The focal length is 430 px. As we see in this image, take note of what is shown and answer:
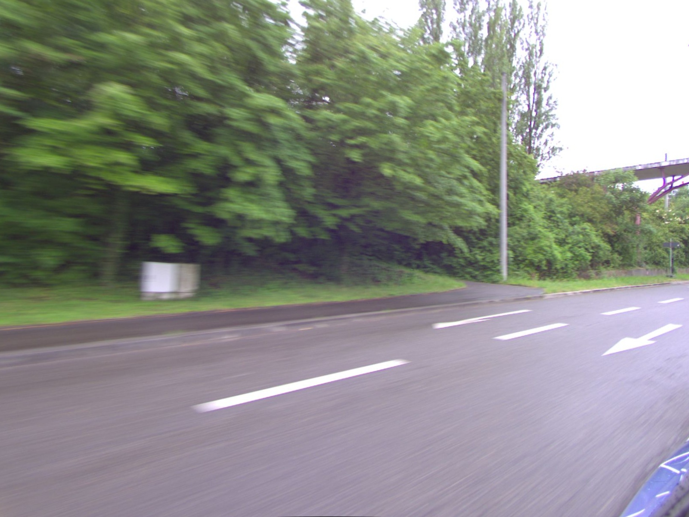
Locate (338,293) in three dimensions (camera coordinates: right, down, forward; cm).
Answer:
(-19, 111, 1417)

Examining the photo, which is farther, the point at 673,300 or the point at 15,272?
the point at 673,300

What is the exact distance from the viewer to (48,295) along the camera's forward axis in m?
10.2

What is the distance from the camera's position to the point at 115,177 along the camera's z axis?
8704mm

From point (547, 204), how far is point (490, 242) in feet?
22.2

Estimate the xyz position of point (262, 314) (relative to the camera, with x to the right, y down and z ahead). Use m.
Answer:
(-1.90, 1.25, 9.90)

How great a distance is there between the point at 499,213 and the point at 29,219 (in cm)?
2244

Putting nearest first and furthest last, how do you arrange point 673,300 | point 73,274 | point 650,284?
point 73,274
point 673,300
point 650,284

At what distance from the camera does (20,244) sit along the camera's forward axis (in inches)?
425

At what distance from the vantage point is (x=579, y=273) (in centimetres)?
2588

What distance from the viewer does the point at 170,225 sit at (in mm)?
14241

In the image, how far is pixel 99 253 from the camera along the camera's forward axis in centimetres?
1127

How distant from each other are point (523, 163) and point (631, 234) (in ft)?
35.3

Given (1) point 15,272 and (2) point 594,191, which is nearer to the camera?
(1) point 15,272

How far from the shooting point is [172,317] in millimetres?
9109

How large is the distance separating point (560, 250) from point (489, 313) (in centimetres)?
1599

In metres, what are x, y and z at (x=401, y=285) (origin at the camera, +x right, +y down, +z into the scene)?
(2.32, 1.06, 17.48)

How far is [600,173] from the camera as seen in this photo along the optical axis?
3039 cm

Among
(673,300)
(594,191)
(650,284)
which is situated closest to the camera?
(673,300)

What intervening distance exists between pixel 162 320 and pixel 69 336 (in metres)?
1.97

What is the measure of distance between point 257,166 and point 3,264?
6.40 meters

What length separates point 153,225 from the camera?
12.8 m

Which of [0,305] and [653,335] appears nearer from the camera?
[653,335]
